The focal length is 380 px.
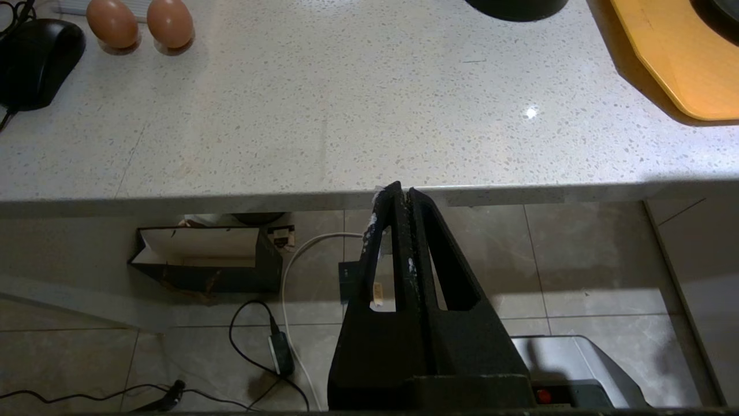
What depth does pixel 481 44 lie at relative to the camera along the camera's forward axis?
41.9 centimetres

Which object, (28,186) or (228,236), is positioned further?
(228,236)

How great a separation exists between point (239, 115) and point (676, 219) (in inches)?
48.84

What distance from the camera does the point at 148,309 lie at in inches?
41.37

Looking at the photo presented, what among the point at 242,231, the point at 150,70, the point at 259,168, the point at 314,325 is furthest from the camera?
the point at 314,325

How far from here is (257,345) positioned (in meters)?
1.117

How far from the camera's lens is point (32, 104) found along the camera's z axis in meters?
0.384

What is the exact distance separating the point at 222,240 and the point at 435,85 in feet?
2.526

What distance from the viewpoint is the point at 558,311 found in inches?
44.89

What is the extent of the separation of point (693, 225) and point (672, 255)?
0.118 m

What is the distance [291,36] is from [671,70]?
0.394 meters

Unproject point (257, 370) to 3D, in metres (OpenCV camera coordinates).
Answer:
(-0.324, 0.464, 1.086)

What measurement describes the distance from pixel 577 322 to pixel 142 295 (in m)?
1.253

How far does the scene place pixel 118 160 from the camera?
361mm

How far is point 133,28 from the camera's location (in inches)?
15.98

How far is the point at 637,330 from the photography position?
111.2 cm

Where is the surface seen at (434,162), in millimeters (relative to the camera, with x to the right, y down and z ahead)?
(60, -45, 352)

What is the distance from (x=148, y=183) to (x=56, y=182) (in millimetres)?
90

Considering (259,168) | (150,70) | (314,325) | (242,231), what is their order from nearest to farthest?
(259,168) → (150,70) → (242,231) → (314,325)

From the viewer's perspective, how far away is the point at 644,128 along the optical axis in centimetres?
36.7

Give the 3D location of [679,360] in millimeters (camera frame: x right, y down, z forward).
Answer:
(891, 431, 1071)

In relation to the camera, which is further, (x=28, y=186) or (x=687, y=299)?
(x=687, y=299)

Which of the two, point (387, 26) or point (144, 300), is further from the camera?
point (144, 300)
